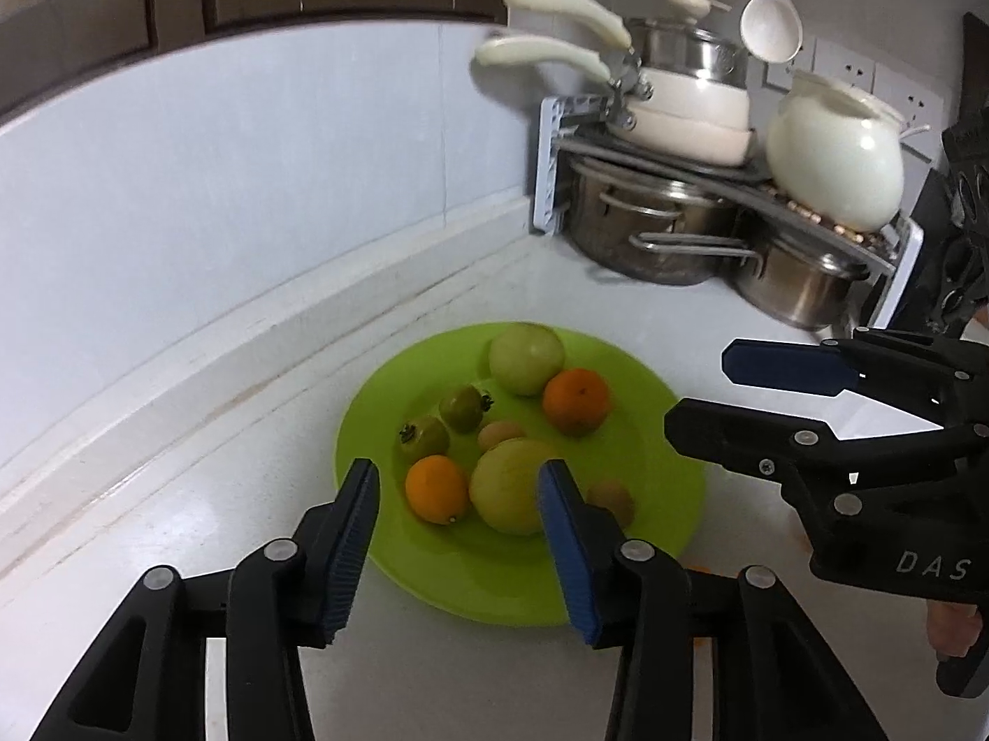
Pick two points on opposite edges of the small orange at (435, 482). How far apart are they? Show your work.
Physical size ≈ 3.6 cm
Endpoints: (433, 455), (440, 525)
Size in the image = √((440 - 433)² + (525 - 455)²) = 70 px
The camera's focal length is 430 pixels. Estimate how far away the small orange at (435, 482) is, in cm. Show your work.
Depth = focal length · physical size / size in the image = 430 · 3.6 / 70 = 22.1 cm
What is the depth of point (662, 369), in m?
0.316
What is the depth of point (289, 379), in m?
0.313
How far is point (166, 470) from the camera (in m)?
0.243
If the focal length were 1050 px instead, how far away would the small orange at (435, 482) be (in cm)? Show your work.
Depth = focal length · physical size / size in the image = 1050 · 3.6 / 70 = 54.0 cm
